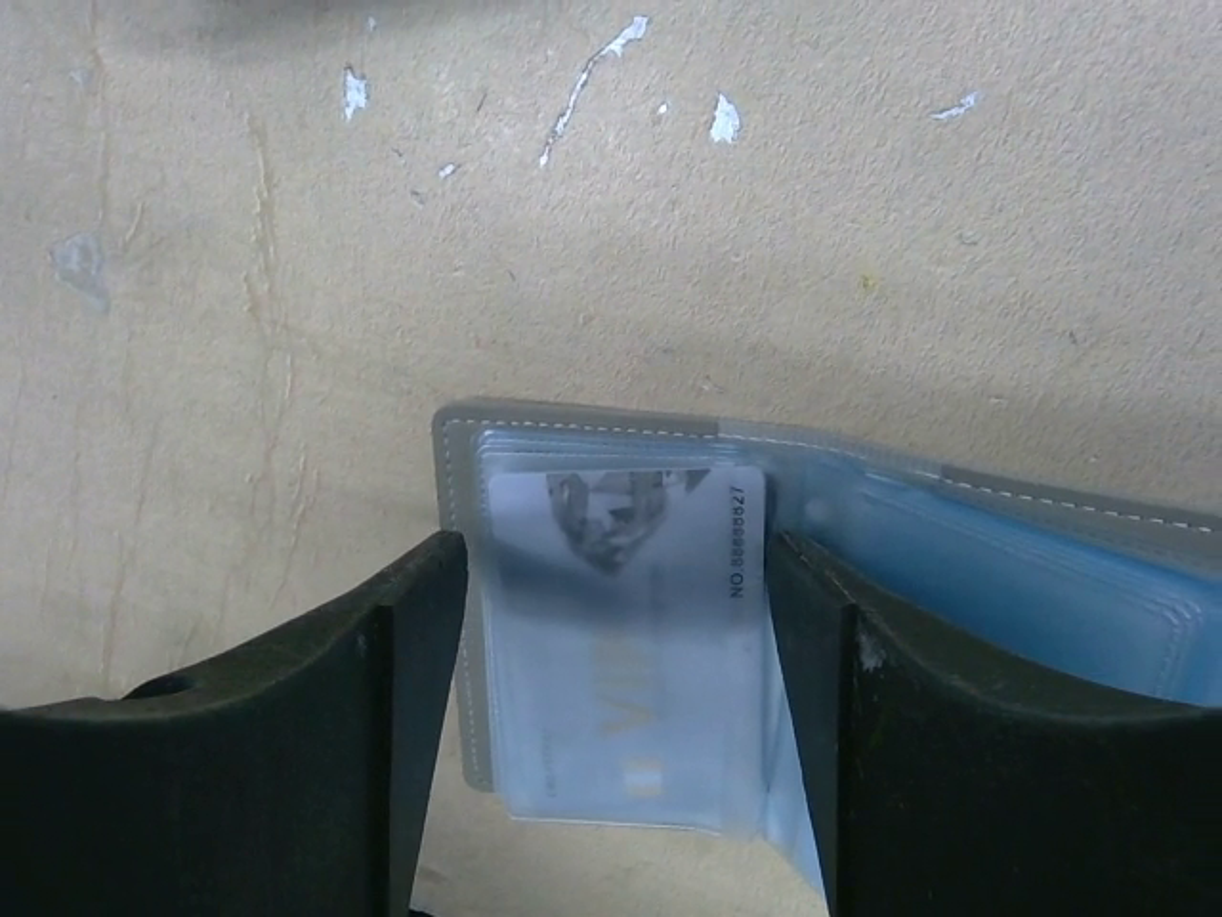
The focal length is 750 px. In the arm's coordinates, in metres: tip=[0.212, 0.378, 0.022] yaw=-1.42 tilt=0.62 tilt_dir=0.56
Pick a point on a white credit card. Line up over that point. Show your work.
White credit card: pixel (621, 650)
Where the gripper would land: (619, 546)
Gap right in the picture ≈ 0.000 m
Gap up in the picture ≈ -0.024 m
Picture right, in the arm's axes = (cos(yaw), sin(yaw)) = (cos(-1.42), sin(-1.42)) = (0.150, -0.989)
Picture up, in the arm's axes = (-sin(yaw), cos(yaw)) = (0.989, 0.150)
Move = gap right · picture right + gap up · picture up = 0.000 · (0.150, -0.989) + (-0.024) · (0.989, 0.150) = (-0.024, -0.004) m
Target = tip + move = (0.212, 0.378) + (-0.024, -0.004) = (0.188, 0.374) m
Distance to move = √((-0.024)² + (-0.004)²) = 0.024 m
Lined up to begin with (within 0.02 m)? 0.024 ≥ 0.02, so no
